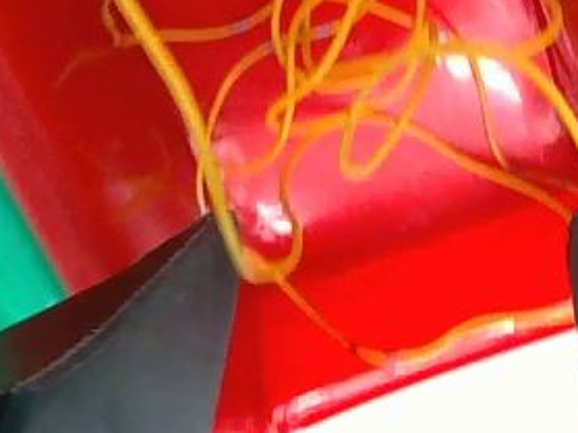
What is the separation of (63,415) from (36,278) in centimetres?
7.1

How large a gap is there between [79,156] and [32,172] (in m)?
0.015

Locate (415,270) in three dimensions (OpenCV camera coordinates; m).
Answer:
(0.035, 0.015, 0.222)

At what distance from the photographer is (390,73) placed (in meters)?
0.206

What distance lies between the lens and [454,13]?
0.652 ft

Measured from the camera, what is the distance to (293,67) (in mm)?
205

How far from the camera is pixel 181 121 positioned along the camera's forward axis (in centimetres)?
20.4

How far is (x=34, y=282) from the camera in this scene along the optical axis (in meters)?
0.149

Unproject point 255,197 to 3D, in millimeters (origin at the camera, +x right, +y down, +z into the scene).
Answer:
(-8, -5, 223)

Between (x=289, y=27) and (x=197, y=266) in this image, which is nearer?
(x=197, y=266)

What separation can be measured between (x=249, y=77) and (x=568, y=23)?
0.263 feet

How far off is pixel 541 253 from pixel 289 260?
7.0cm

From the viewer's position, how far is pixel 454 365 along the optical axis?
0.202m

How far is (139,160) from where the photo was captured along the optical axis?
0.638 feet

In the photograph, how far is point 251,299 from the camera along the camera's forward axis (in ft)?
0.761

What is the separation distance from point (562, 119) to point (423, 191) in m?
0.043

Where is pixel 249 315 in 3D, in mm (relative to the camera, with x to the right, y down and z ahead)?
(-10, 26, 227)

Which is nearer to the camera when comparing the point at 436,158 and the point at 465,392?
the point at 436,158

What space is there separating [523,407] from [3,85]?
0.633ft

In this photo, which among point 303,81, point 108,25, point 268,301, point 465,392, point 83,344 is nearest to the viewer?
point 83,344

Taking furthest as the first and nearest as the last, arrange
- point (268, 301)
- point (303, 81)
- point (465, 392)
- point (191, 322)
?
point (465, 392) > point (268, 301) > point (303, 81) > point (191, 322)

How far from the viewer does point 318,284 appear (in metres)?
0.233

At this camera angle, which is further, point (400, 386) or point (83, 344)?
point (400, 386)
